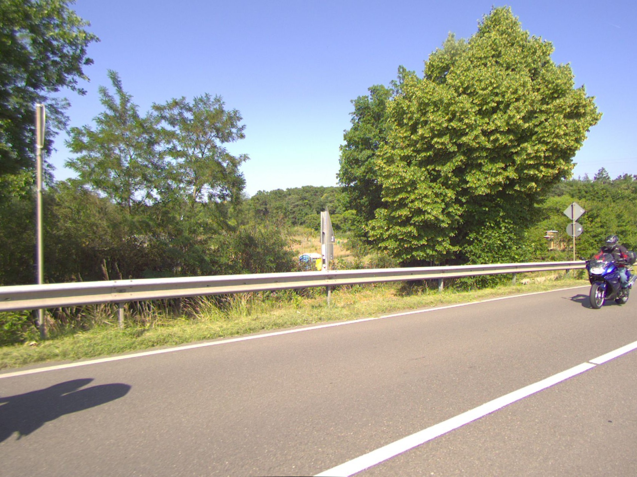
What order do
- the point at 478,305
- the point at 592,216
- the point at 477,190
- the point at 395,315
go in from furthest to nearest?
the point at 592,216
the point at 477,190
the point at 478,305
the point at 395,315

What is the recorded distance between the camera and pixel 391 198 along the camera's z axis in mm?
15866

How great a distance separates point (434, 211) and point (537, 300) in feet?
18.4

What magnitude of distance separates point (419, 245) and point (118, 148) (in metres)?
12.4

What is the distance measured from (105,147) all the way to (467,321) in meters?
13.4

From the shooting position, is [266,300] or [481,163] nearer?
[481,163]

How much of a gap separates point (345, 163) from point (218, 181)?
32.8 feet

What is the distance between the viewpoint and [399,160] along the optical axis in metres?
16.3

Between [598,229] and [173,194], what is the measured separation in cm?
3934

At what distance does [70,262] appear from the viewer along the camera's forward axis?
13.9 metres

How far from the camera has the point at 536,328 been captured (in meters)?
6.85

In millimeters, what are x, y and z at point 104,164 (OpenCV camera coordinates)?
(-7286, -2410, 12986)

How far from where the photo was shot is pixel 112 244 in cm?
1471

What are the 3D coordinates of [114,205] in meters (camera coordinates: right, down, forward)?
(-8.07, -1.24, 15.12)

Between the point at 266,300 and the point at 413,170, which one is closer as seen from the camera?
the point at 413,170

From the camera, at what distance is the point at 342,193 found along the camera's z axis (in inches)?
982

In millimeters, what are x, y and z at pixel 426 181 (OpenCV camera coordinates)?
(4224, -2173, 15690)

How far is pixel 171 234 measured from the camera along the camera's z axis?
57.1 feet

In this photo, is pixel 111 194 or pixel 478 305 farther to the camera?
pixel 111 194

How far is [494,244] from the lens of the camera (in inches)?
659

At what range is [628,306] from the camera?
942 cm

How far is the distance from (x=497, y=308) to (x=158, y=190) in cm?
1286

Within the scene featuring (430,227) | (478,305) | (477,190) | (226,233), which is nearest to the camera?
(478,305)
